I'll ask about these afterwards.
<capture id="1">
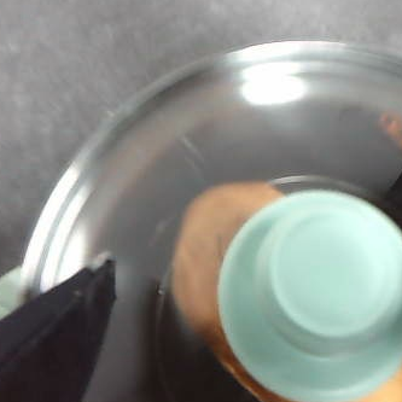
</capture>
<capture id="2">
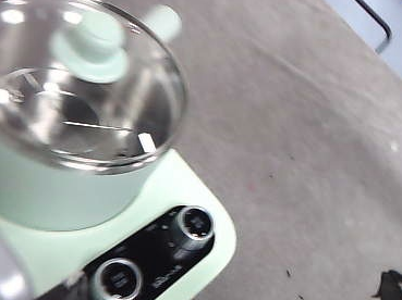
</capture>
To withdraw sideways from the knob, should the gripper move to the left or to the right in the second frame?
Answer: right
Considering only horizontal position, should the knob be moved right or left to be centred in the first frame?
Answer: left
